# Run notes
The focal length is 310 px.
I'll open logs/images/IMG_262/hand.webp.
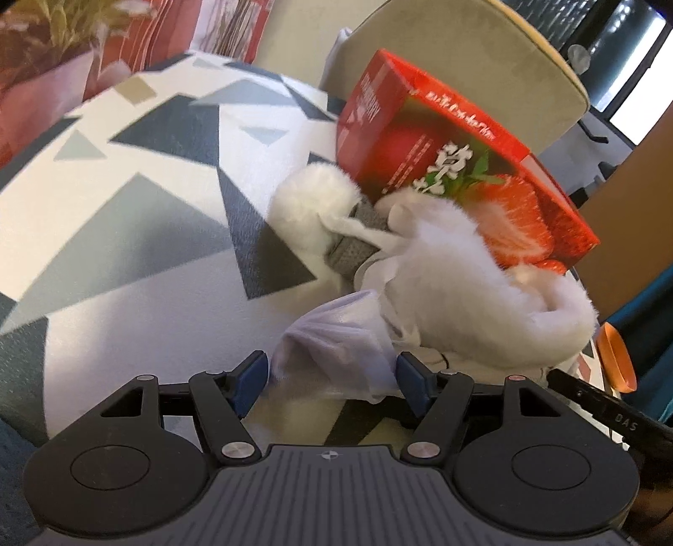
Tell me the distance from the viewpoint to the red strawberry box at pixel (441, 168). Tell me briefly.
Depth: 9.5 inches.
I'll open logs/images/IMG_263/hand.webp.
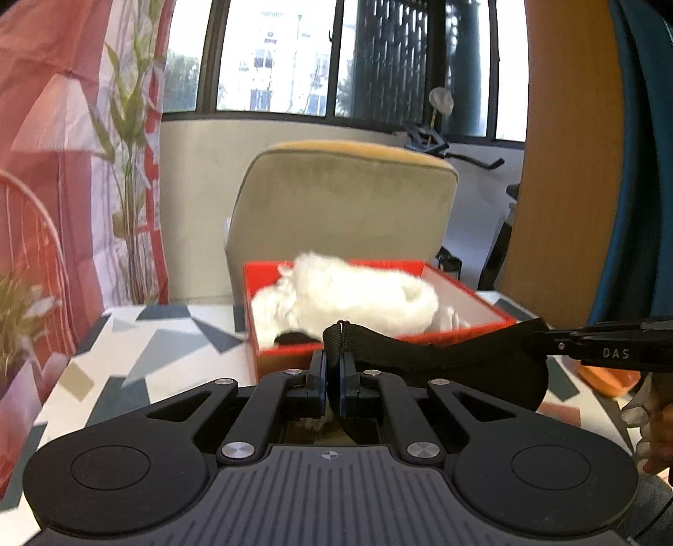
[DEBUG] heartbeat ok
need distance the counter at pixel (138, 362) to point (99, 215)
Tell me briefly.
About 12.4 inches apart.
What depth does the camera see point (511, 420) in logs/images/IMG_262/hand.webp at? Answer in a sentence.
It's about 2.5 inches away.
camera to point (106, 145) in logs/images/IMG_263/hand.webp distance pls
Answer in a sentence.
It's about 18.3 inches away.
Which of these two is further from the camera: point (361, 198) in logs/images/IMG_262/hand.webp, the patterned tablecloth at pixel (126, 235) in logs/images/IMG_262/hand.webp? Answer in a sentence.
Point (361, 198) in logs/images/IMG_262/hand.webp is further.
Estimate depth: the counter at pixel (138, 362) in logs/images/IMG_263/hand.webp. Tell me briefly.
15.9 inches from the camera.
